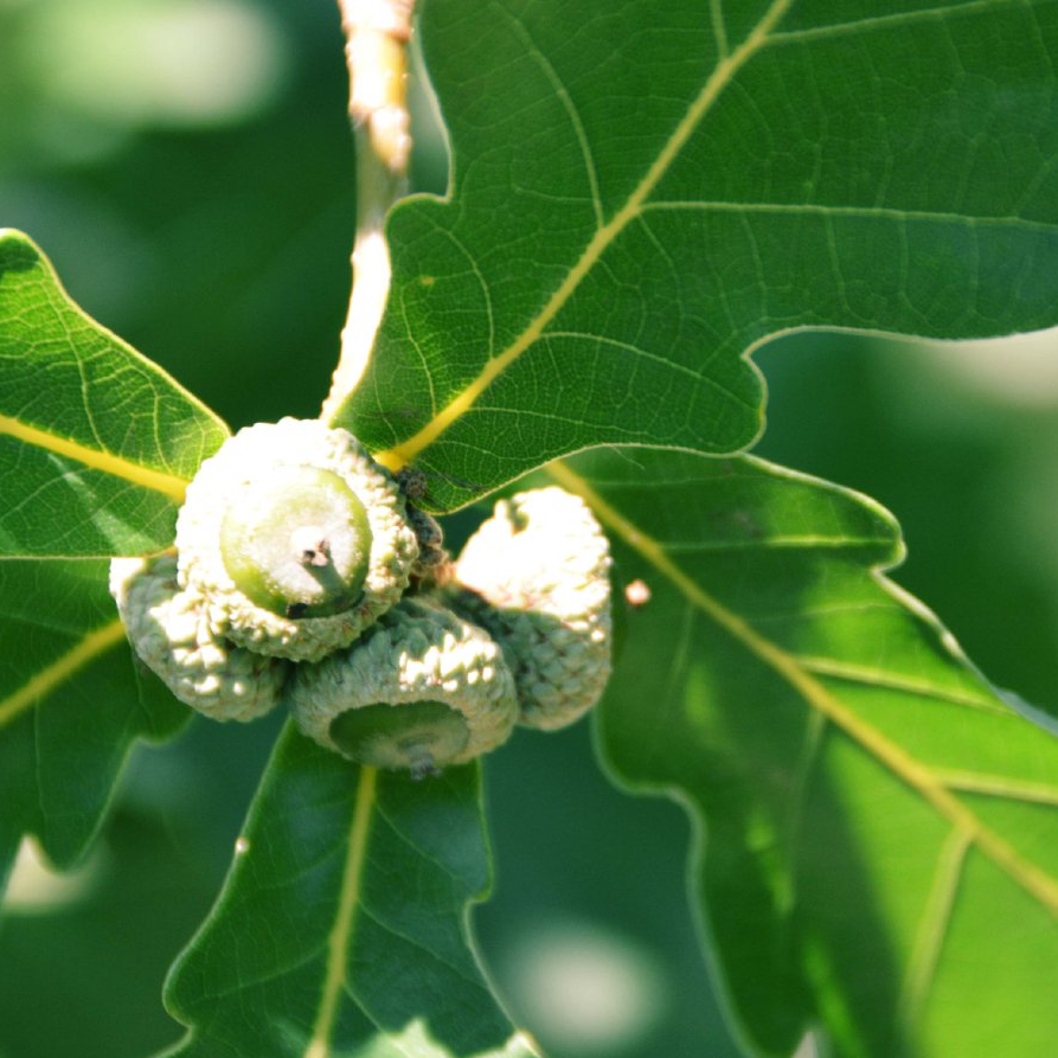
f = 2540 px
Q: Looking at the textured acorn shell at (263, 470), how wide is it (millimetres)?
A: Around 14mm.
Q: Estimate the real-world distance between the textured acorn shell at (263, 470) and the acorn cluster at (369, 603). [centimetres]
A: Around 1.0cm.
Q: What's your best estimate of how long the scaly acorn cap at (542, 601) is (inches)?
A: Around 0.6in.
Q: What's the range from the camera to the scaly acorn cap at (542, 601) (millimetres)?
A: Around 157mm.
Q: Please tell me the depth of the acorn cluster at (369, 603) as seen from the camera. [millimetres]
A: Around 148mm.
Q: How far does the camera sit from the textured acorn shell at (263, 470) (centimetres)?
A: Around 14.5cm.
